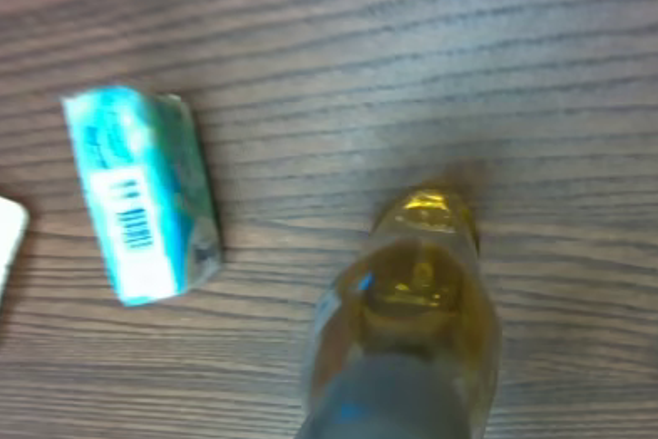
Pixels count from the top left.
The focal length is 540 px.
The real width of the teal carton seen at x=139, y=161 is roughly 4.9 centimetres.
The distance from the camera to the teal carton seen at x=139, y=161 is 18.9 centimetres.
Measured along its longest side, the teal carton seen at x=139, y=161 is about 7.4 centimetres.
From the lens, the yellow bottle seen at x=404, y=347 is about 9.9 centimetres away.
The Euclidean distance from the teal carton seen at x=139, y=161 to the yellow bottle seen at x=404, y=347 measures 13.9 centimetres.
